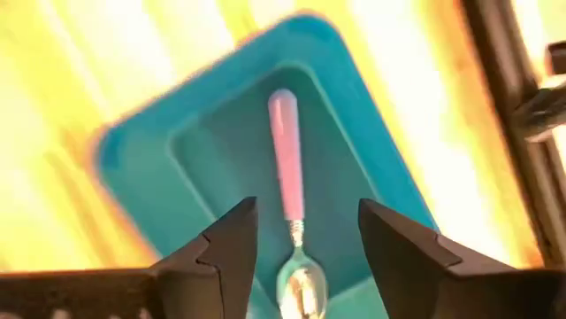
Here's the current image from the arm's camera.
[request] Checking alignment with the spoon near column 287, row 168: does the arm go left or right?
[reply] Left.
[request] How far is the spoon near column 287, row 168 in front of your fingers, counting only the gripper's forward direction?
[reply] 3.4 in.
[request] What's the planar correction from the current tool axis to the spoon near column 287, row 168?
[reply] Left by 0.4 in; down by 0.8 in.
